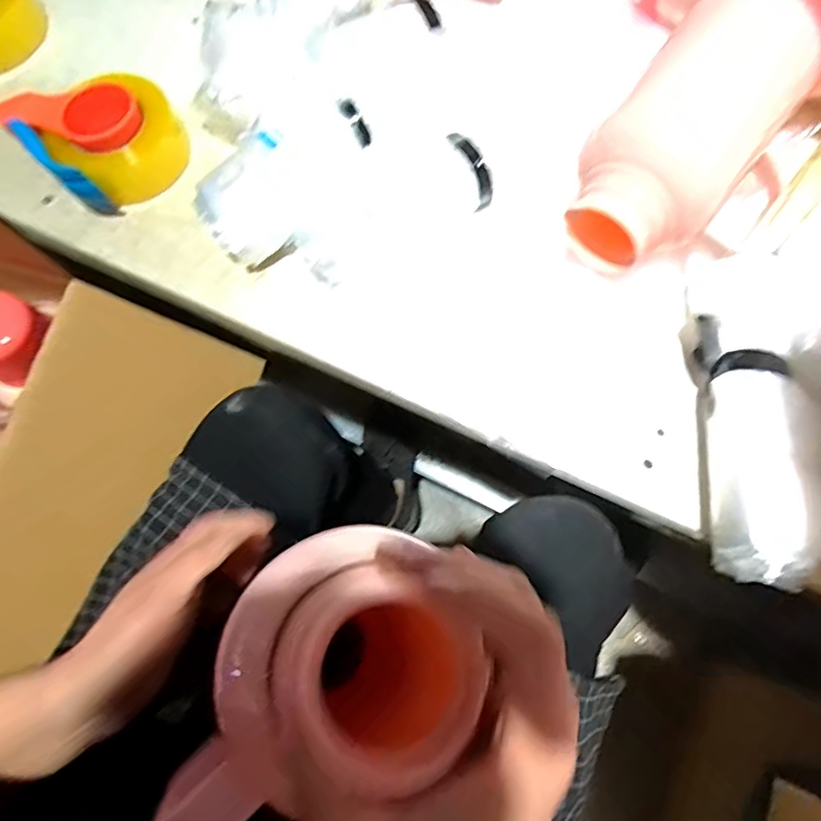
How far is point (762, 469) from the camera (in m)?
0.406
